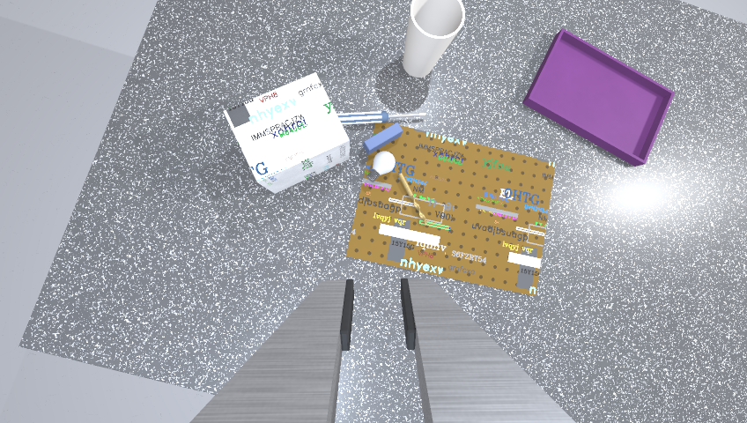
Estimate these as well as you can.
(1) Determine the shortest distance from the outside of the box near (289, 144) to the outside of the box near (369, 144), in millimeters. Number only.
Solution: 26
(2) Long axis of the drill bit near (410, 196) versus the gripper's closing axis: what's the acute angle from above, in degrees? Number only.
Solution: 64
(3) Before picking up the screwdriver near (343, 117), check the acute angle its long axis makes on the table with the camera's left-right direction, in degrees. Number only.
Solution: 5
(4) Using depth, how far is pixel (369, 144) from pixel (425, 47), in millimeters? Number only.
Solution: 138
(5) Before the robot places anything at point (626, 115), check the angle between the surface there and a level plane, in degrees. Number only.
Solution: 0
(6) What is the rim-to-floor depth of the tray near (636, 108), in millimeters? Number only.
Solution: 12
